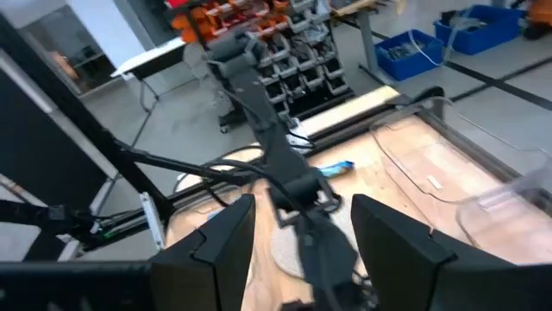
Q1. Which sits closer to the camera, the spot at (31, 174) or the spot at (216, 124), in this frame?
A1. the spot at (31, 174)

Q2. What distance separates the spot at (447, 72) from the camera?
A2. 2.31 metres

Q3. From where this photo was taken, how far away is the spot at (458, 61)?
A3. 2.37 metres

Q4. Is the spot at (384, 121) more in the foreground than the spot at (79, 20)?
A4. yes

